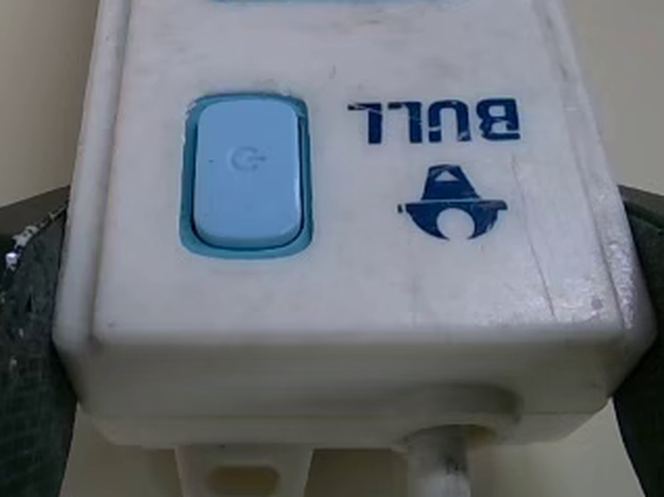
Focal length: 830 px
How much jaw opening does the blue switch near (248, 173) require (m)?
Approximately 0.012 metres
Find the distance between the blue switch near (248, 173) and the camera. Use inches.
Approximately 3.2 inches
